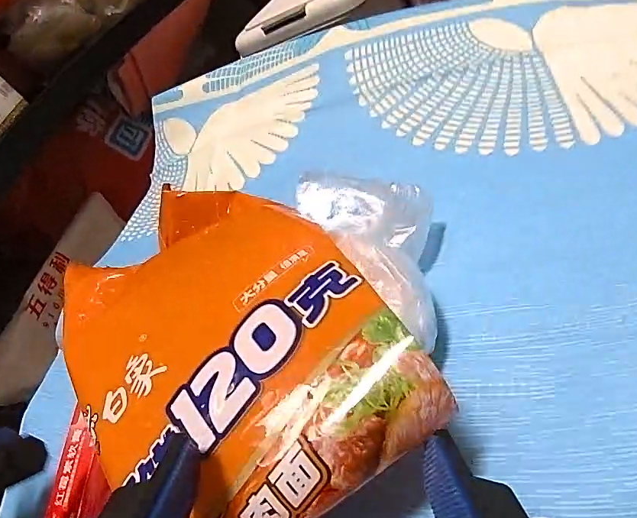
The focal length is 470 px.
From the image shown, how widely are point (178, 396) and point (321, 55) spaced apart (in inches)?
12.35

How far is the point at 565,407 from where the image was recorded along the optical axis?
0.12m

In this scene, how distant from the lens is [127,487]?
0.08 m

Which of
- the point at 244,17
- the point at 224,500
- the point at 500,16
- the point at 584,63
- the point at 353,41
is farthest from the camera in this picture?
the point at 244,17

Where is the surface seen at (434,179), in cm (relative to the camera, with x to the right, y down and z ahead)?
(5.9, -4.1, 23.2)

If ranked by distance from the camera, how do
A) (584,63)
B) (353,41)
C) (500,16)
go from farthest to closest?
(353,41) > (500,16) > (584,63)

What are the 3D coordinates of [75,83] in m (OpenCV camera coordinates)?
(-0.250, -0.193, 0.422)

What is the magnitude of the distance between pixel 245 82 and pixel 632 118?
12.46 inches

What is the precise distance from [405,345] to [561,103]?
0.608 feet

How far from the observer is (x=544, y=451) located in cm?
12.0

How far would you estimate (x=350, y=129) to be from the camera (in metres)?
0.30

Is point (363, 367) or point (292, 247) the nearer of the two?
point (363, 367)

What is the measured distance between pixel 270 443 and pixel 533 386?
0.09 m

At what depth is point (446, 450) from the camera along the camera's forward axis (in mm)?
101

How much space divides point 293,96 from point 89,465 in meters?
0.29

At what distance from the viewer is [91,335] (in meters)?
0.16

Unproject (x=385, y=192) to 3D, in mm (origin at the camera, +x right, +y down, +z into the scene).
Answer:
(28, -29, 198)

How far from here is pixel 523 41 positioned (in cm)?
26.5

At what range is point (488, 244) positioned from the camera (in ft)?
0.62

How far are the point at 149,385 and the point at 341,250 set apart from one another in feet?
0.24

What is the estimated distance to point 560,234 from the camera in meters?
0.17

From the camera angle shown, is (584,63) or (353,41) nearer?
(584,63)

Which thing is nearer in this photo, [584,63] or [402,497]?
[402,497]
